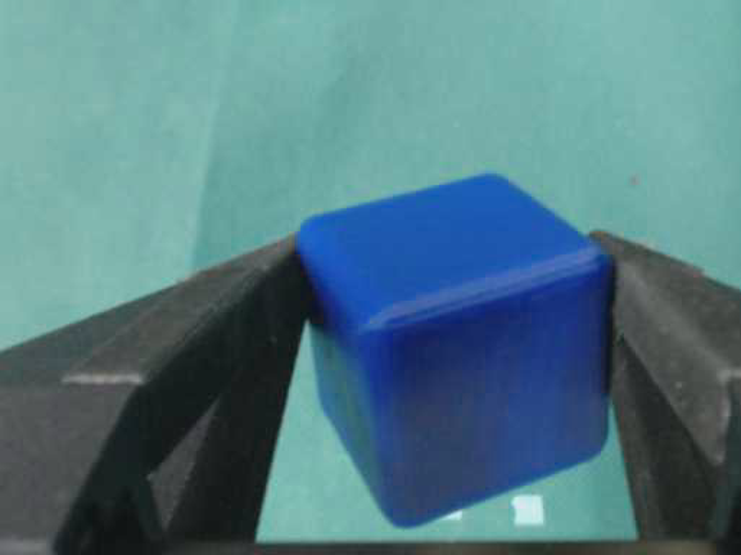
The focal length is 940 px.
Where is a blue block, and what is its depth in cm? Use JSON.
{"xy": [454, 346], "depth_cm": 12.7}
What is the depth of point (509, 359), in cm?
13.3
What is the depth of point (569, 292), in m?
0.134
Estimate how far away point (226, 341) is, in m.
0.112
